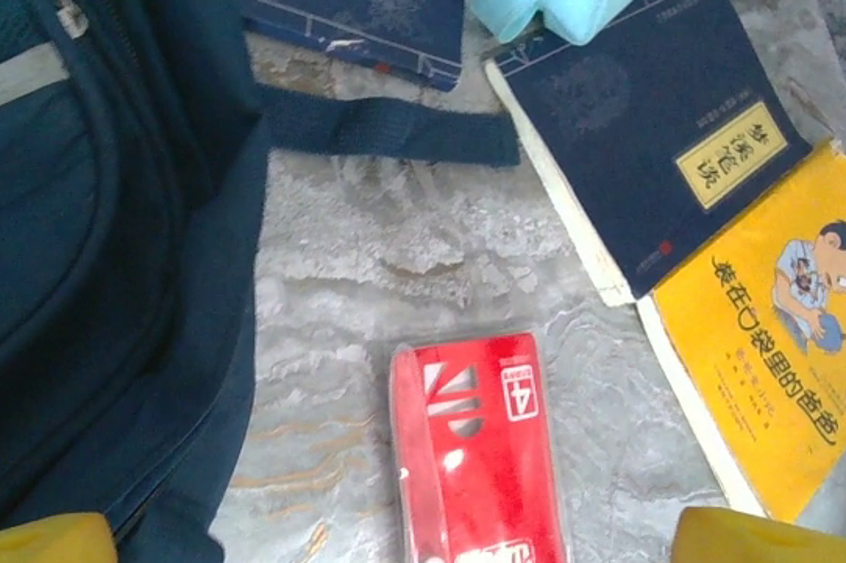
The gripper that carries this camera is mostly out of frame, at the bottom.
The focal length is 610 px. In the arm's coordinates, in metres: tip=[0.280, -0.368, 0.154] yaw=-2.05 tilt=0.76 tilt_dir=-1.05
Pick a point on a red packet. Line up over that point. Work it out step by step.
Red packet: at (490, 534)
Where the gripper would land: (230, 484)
Error right in the picture ≈ 0.109 m
Error up in the picture ≈ -0.026 m
Picture right, in the arm's axes = (cos(yaw), sin(yaw)) = (cos(-2.05), sin(-2.05)) = (-0.461, -0.887)
Picture up, in the arm's axes = (-sin(yaw), cos(yaw)) = (0.887, -0.461)
Move = error right · picture right + error up · picture up = 0.109 · (-0.461, -0.887) + (-0.026) · (0.887, -0.461) = (-0.073, -0.085) m
Target = tip + move = (0.280, -0.368) + (-0.073, -0.085) = (0.207, -0.453) m
Length of the move = √((-0.073)² + (-0.085)²) = 0.112 m
Lined up before moving (within 0.02 m)? 0.112 ≥ 0.02, so no
